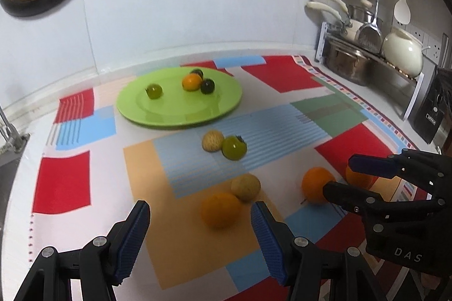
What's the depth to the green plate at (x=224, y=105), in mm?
285 mm
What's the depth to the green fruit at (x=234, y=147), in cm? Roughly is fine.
21 cm
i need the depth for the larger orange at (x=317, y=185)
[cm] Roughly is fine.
16 cm
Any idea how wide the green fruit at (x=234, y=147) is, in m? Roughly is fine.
0.03 m
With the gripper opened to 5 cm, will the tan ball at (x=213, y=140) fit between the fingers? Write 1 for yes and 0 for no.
1
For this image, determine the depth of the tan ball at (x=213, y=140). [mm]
221 mm
